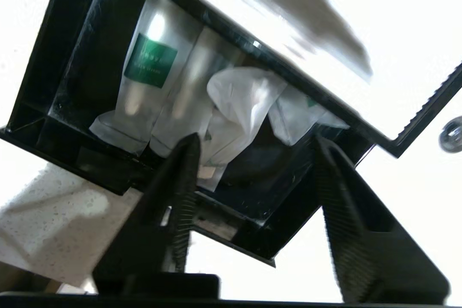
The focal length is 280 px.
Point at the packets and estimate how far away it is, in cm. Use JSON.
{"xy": [147, 81], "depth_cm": 18.0}
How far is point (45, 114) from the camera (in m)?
0.196
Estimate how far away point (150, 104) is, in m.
0.190
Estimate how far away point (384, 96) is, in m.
0.153
